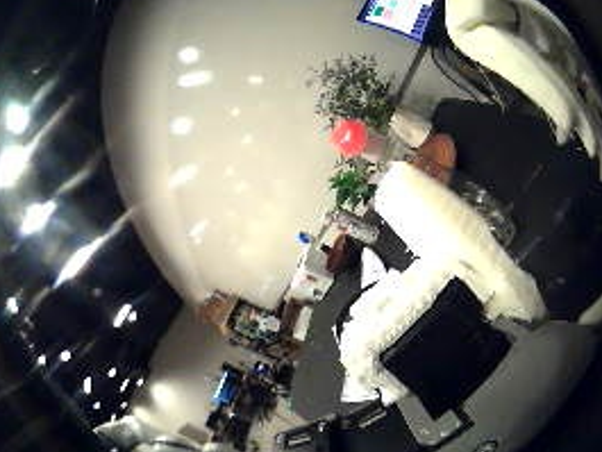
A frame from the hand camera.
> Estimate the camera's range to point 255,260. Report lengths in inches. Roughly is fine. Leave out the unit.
63
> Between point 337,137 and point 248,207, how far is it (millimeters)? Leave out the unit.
1125
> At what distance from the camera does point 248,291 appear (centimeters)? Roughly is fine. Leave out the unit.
213
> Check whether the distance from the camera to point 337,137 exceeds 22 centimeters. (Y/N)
N
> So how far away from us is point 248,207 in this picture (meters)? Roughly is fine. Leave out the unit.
1.20
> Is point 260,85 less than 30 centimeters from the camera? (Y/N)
N
